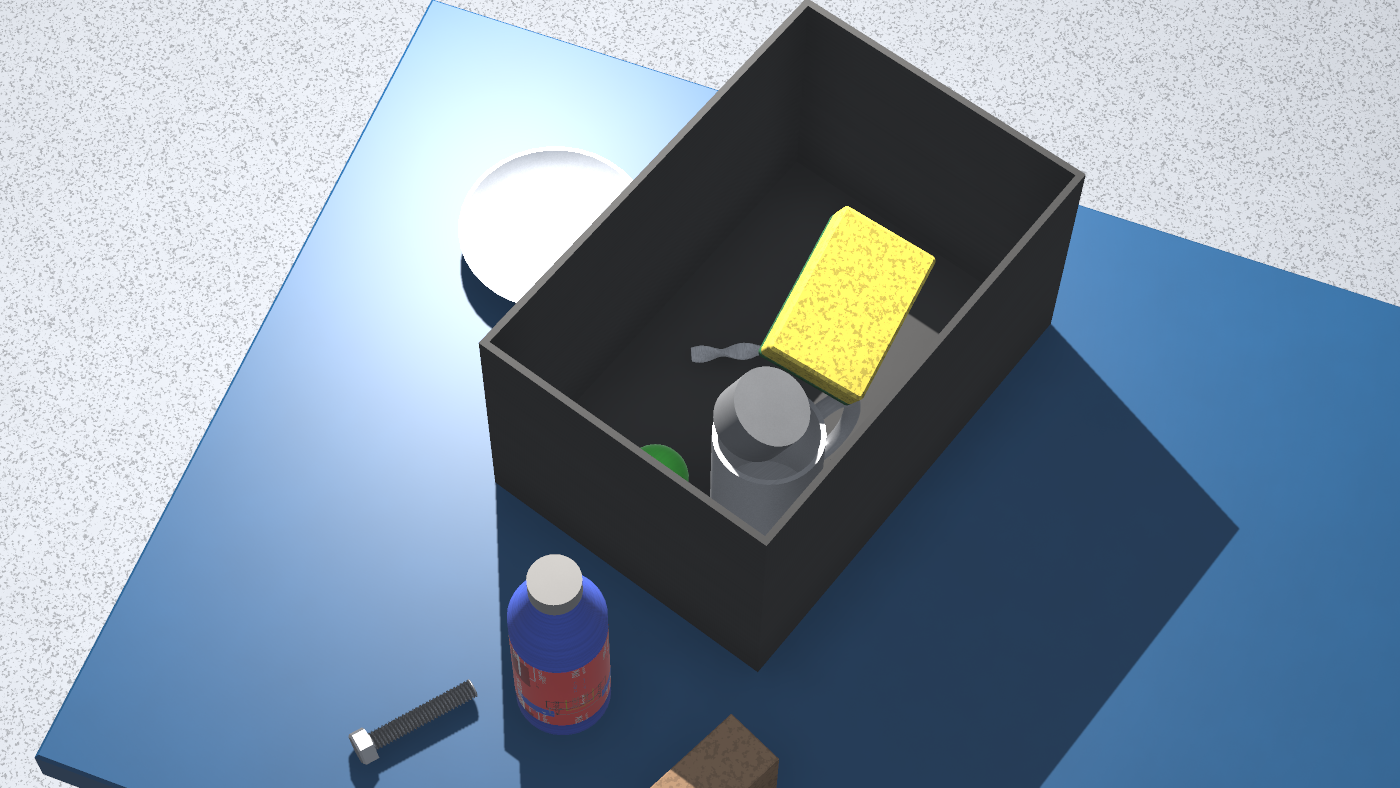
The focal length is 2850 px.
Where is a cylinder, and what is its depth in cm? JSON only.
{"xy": [761, 414], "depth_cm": 160.2}
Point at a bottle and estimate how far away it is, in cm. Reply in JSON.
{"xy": [559, 647], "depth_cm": 154.4}
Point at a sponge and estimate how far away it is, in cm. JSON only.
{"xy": [847, 306], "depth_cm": 162.8}
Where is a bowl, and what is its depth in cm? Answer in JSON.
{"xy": [533, 213], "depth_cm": 180.8}
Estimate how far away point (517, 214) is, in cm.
180.7
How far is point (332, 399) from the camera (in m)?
1.747
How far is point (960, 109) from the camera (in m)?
1.657
